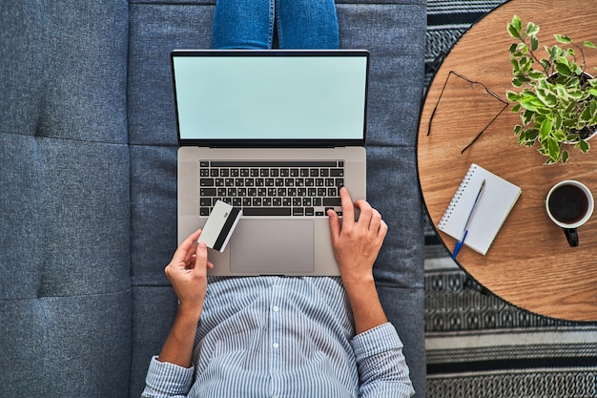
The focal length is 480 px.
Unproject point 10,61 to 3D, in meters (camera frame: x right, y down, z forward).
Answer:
(-0.61, -0.29, 1.02)

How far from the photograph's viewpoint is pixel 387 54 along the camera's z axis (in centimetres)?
129

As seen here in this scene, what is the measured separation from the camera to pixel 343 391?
40.2 inches

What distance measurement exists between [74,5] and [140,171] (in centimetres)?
43

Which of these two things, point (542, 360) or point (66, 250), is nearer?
point (66, 250)

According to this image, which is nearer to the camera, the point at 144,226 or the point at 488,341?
the point at 144,226

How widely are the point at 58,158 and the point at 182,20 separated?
50 centimetres

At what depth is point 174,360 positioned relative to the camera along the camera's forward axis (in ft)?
3.65

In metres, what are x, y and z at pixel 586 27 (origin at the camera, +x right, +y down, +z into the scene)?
(0.66, -0.39, 1.11)

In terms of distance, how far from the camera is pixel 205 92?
1116mm

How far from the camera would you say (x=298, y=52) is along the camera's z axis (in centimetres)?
107

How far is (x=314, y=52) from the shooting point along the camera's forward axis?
42.0 inches

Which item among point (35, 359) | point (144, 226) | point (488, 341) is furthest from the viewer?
point (488, 341)

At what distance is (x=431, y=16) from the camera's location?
5.34ft

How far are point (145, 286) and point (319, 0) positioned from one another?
2.87 feet

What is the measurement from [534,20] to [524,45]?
27 centimetres

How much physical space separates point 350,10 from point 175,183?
660mm

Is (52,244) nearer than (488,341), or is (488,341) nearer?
(52,244)

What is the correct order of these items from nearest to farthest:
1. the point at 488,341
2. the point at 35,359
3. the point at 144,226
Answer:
the point at 35,359
the point at 144,226
the point at 488,341

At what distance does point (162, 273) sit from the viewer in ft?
4.20

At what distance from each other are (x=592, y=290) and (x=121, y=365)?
1.15 m

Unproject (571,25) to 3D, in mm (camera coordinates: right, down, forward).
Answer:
(626, -398, 1108)

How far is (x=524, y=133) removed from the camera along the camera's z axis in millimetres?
957
